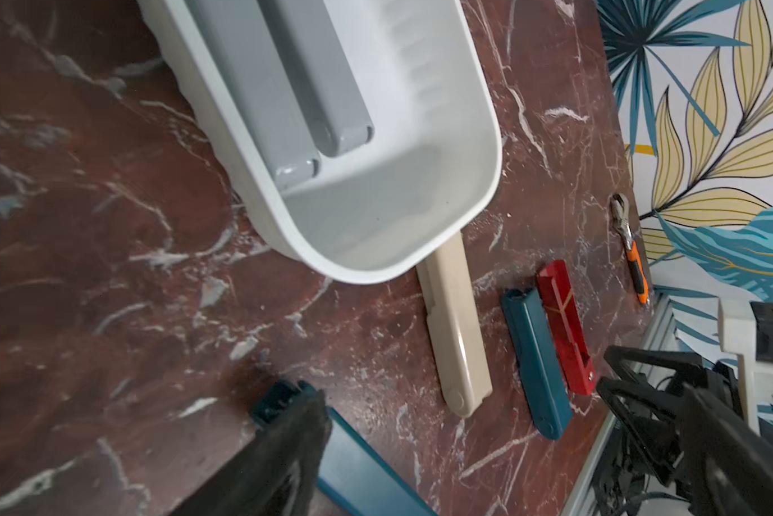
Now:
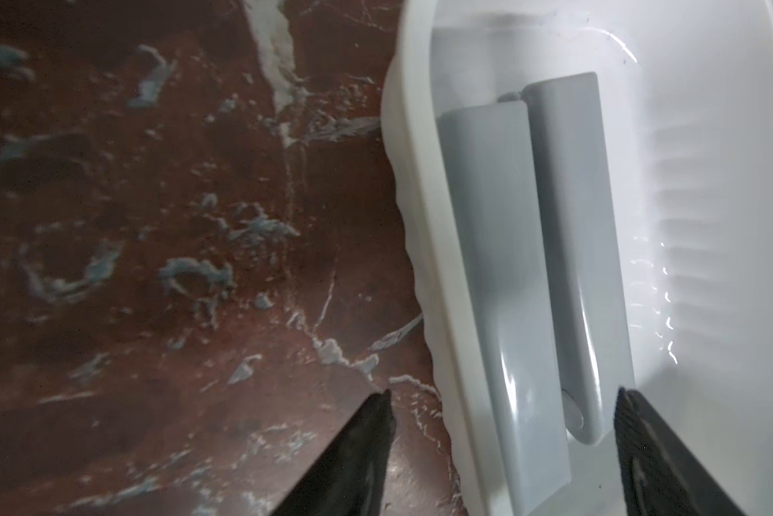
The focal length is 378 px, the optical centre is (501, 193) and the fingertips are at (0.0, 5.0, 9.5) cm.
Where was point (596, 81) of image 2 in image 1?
out of view
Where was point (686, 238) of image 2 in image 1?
[408, 37]
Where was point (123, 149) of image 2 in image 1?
out of view
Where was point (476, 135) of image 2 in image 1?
out of view
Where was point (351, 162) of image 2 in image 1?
out of view
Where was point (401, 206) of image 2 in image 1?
out of view
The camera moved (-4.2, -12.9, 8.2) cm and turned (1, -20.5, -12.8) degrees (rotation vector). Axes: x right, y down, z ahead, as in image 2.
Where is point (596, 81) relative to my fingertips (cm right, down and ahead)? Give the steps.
Same point in image 1: out of view, so can't triangulate
Estimated depth ≈ 13.7 cm
Right of the camera ≈ 3.4 cm
Down from the camera ≈ -3.8 cm
Offset = (right, down, depth) − fingertips = (3.4, -3.8, 13.7) − (0.0, 5.0, 9.5) = (3.4, -8.8, 4.2) cm
Between the fingers? no
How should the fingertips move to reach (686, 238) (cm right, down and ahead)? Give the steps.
Same point in image 1: (408, 37)
Lens distortion: small, but non-square pixels can throw off triangulation
Estimated depth ≈ 20.6 cm
Right of the camera ≈ 10.1 cm
Down from the camera ≈ 2.3 cm
Offset = (right, down, depth) − fingertips = (10.1, 2.3, 20.6) − (0.0, 5.0, 9.5) = (10.1, -2.7, 11.1) cm
Between the fingers? no
